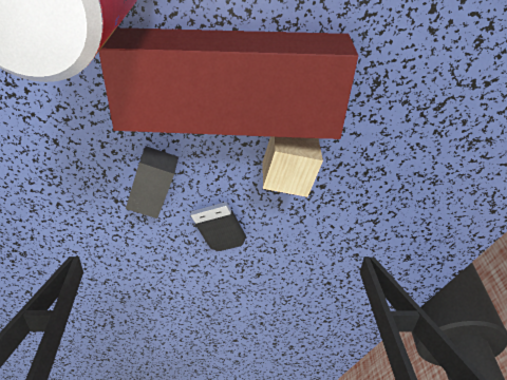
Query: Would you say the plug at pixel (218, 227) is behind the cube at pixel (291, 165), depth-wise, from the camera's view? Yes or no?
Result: yes
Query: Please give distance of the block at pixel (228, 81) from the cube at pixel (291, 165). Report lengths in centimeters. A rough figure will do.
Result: 8
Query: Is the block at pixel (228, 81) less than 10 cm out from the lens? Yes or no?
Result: no
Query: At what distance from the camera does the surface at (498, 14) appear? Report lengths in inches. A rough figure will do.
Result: 10
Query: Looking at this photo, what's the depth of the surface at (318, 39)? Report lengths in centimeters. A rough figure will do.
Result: 26
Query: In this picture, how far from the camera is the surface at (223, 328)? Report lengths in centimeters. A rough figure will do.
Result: 49
